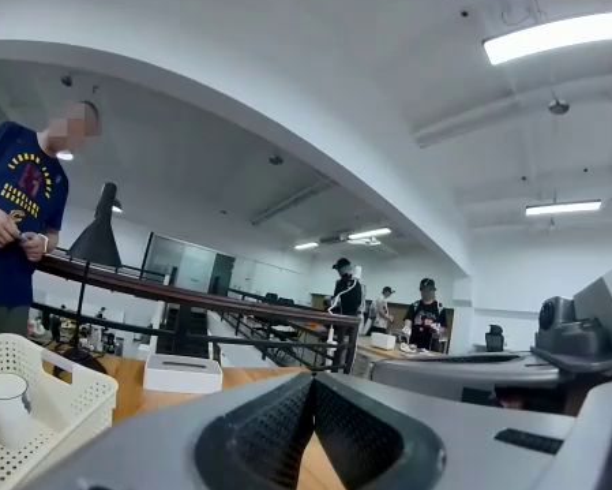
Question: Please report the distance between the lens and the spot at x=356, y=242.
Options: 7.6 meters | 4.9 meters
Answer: 4.9 meters

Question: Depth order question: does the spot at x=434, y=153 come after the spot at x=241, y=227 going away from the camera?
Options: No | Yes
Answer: No

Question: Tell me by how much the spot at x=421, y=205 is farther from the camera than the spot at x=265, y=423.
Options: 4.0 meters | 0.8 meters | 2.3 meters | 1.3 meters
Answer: 2.3 meters

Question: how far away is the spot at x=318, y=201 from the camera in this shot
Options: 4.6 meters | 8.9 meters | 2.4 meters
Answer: 4.6 meters

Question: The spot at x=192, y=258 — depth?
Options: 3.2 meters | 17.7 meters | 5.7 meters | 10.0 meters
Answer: 5.7 meters

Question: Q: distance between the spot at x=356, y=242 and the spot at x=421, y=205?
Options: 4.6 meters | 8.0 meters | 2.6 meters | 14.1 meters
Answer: 2.6 meters

